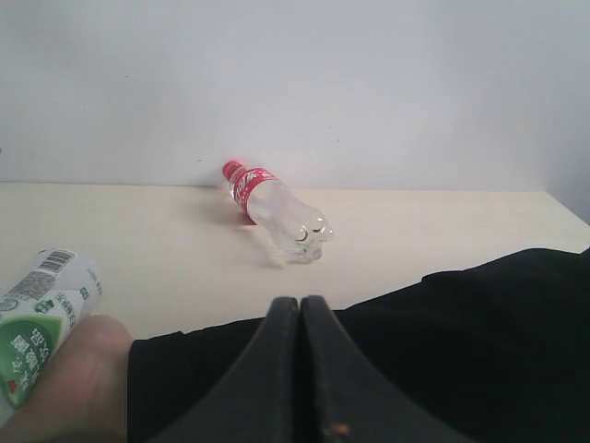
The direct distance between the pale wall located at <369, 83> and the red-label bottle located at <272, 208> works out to 228 mm.
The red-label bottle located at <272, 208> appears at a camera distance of 562 mm.
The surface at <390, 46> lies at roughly 607 mm from the camera.
